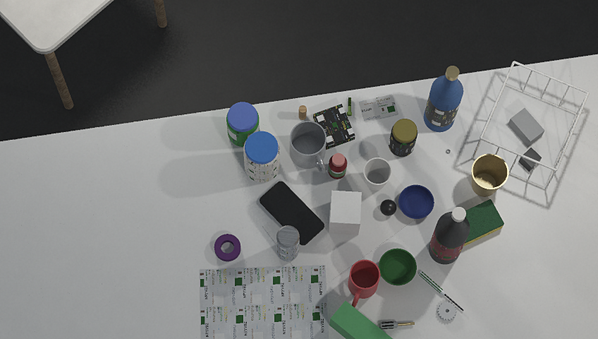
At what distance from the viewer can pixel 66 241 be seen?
351.0 cm

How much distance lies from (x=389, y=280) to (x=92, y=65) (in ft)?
4.61

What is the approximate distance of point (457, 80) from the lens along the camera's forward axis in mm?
3414

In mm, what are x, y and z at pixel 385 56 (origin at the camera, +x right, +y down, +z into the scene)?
(261, -343, 4470)

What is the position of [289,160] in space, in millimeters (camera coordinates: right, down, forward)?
(-23, -21, 3580)

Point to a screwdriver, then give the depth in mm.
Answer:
[393,324], 3441 mm

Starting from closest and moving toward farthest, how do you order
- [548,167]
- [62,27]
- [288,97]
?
[548,167] < [62,27] < [288,97]

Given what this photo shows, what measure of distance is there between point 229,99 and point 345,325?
1226 millimetres

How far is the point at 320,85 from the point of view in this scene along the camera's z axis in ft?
14.56

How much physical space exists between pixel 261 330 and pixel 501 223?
62.1cm

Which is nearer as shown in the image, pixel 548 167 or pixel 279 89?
pixel 548 167

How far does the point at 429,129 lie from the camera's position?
3.61m

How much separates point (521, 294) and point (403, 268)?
0.28m

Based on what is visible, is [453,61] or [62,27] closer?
[62,27]

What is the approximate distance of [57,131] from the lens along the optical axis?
4.38 metres

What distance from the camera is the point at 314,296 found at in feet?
11.40

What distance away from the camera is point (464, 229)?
330.7 centimetres

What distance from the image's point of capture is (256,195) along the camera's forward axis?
3551 mm
